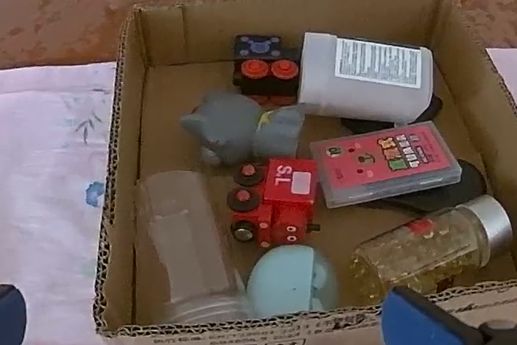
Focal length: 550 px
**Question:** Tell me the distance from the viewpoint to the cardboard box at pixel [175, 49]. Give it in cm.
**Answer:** 41.5cm

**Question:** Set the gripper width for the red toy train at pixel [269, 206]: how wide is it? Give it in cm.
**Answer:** 4.7cm

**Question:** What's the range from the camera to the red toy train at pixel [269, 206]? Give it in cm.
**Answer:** 30.1cm

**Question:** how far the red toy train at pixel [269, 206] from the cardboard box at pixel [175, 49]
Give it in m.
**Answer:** 0.168m

